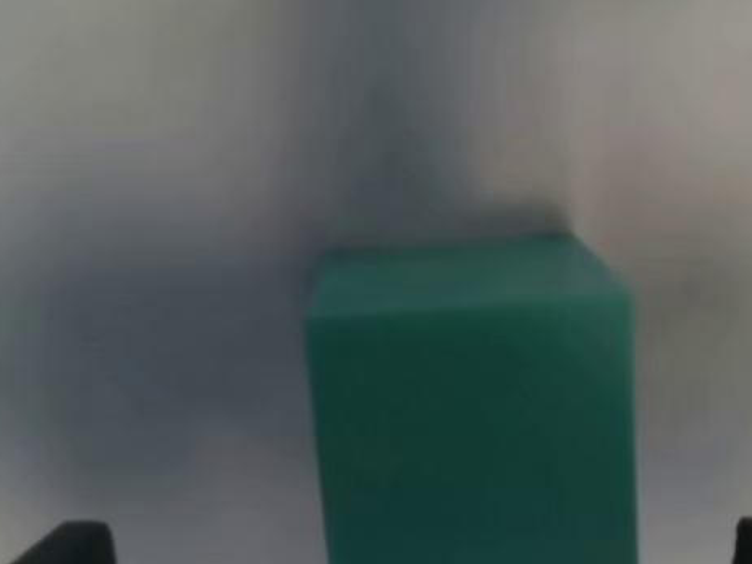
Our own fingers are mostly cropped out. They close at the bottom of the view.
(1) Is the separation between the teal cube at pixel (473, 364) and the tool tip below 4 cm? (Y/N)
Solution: Y
